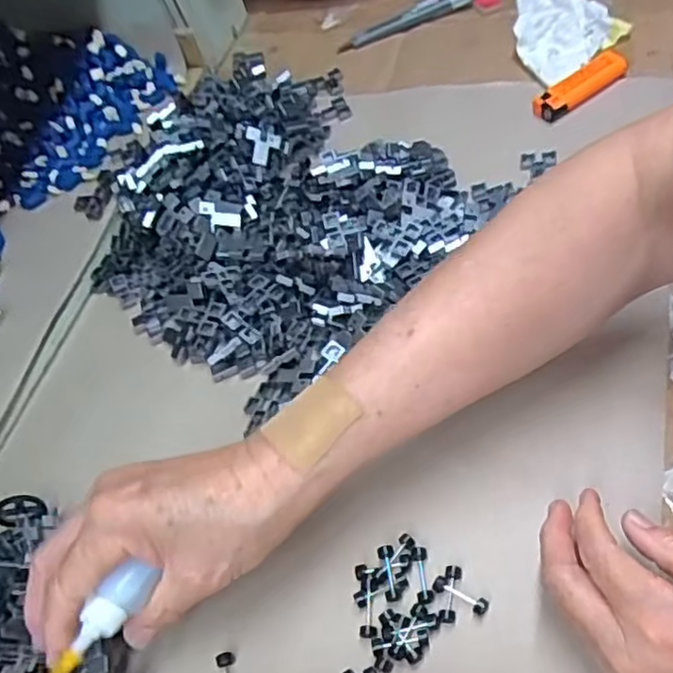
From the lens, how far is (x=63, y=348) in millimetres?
523

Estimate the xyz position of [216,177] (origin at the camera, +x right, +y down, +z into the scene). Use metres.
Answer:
(-0.083, -0.111, 0.553)

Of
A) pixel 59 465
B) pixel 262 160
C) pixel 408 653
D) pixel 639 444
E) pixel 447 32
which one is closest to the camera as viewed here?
pixel 408 653

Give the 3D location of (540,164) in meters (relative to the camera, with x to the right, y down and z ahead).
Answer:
(0.156, -0.124, 0.509)

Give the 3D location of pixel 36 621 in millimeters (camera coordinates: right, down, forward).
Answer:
(-137, 134, 310)

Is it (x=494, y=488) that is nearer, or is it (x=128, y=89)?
(x=494, y=488)

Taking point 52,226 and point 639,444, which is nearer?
point 639,444

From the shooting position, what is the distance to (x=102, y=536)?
290mm

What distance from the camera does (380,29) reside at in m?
0.683

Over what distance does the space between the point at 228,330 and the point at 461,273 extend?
0.701 ft

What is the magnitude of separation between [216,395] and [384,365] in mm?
189

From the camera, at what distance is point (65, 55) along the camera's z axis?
2.275ft

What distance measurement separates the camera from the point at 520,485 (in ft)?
1.167

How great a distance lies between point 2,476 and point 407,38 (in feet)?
1.617

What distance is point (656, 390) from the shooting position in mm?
369

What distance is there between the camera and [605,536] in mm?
268

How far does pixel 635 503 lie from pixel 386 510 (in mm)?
140

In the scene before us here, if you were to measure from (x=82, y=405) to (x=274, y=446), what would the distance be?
0.236m

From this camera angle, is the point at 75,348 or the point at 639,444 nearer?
the point at 639,444

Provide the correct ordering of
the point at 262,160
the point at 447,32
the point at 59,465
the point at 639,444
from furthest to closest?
1. the point at 447,32
2. the point at 262,160
3. the point at 59,465
4. the point at 639,444

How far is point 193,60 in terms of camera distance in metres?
0.690

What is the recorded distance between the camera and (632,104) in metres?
0.528
